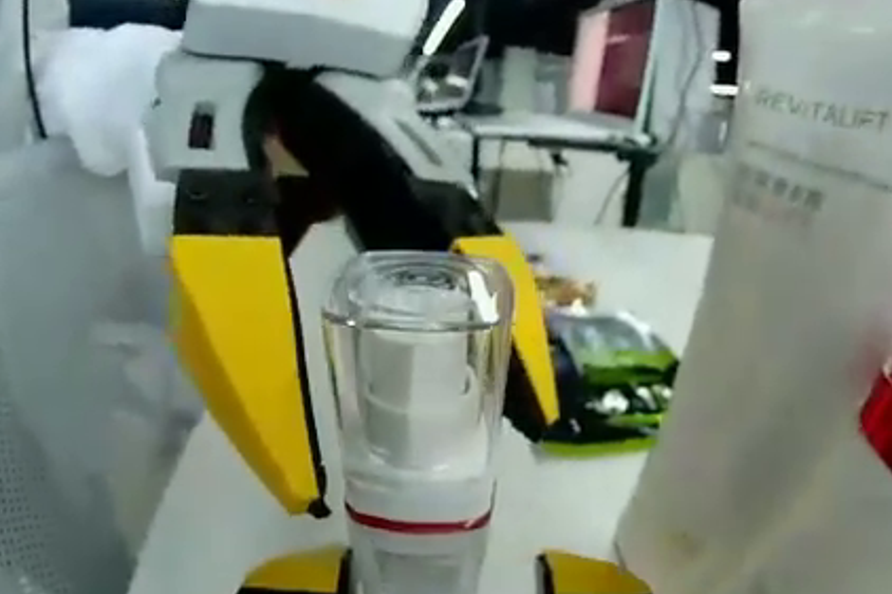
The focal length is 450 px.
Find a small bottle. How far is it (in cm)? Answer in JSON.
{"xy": [415, 506], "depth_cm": 7.2}
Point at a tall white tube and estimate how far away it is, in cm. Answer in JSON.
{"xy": [740, 463], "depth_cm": 7.4}
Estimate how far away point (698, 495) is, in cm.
8.7
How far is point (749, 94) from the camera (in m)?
0.07
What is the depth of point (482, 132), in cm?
55.5
